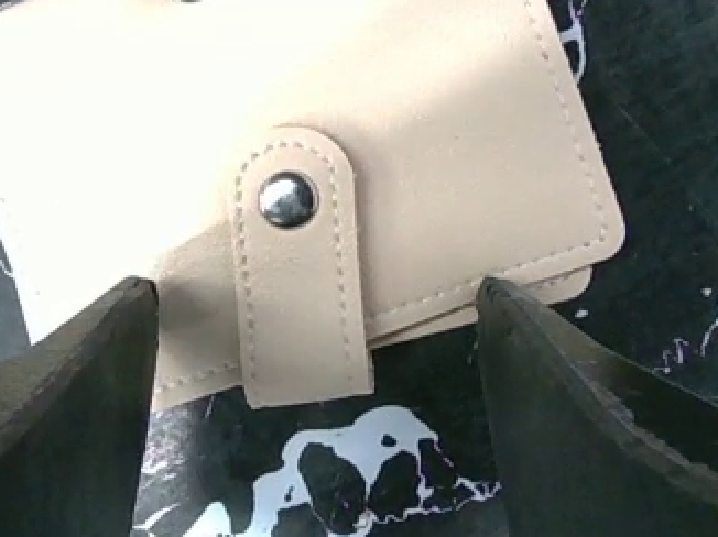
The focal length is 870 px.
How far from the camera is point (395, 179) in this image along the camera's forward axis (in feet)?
0.475

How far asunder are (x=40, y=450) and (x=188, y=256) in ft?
0.208

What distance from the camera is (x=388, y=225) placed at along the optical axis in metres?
0.146

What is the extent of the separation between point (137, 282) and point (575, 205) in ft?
0.241

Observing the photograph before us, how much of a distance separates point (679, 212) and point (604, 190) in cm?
1.8

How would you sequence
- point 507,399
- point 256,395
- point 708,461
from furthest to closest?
point 256,395 → point 507,399 → point 708,461

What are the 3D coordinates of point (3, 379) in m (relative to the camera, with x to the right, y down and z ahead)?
(-0.041, 0.013, 0.098)

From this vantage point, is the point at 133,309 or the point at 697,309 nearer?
the point at 133,309

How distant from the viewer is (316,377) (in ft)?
0.481

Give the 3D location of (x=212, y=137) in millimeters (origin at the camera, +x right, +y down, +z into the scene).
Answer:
(-25, -22, 145)

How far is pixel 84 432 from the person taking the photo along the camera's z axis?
103mm

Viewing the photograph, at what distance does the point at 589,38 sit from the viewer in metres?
0.151

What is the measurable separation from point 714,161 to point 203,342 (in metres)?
0.094

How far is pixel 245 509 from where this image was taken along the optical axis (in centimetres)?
16.6

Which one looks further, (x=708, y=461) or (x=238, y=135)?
(x=238, y=135)

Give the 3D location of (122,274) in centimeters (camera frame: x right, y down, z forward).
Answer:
(-4.1, 0.1, 14.9)

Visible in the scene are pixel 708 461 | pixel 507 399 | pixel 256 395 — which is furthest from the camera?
pixel 256 395

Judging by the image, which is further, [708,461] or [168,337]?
[168,337]

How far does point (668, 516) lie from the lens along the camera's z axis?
7.0cm

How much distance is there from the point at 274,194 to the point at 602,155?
5.8cm

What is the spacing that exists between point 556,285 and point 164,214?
0.227 ft

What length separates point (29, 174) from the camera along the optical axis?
0.147 metres

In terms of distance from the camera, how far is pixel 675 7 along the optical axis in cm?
14.9
